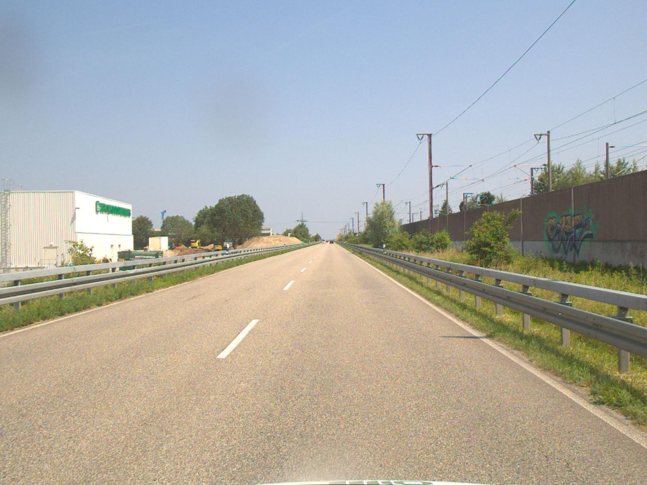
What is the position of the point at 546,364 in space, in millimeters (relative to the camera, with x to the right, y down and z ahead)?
(2772, 1442, 8019)

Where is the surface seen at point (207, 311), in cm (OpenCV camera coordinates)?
(-254, 143, 1438)

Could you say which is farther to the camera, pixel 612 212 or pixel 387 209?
pixel 387 209

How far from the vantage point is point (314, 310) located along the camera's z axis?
14504mm

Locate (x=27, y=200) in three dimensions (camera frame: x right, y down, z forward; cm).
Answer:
(-3019, -410, 6773)

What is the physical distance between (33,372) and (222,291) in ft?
41.0

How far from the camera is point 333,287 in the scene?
69.2ft

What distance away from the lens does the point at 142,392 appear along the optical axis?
6.67m

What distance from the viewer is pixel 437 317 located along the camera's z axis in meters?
13.4

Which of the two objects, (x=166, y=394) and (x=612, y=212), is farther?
(x=612, y=212)

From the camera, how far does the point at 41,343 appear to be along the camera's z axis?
10.0 m

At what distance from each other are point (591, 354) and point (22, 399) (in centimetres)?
709

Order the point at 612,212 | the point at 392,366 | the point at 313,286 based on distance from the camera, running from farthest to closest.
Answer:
the point at 612,212 → the point at 313,286 → the point at 392,366

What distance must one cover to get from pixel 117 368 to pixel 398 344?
13.3 ft

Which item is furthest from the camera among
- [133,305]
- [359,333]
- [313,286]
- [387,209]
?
[387,209]

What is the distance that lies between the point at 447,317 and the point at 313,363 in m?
5.84

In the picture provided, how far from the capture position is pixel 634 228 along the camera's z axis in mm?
21983

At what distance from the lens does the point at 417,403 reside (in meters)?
6.29

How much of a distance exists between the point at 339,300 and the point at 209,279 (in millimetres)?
10284

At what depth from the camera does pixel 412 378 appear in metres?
7.39

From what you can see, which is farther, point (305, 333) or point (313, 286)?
point (313, 286)

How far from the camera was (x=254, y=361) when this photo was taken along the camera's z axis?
27.2 ft

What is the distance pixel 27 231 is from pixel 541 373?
224ft
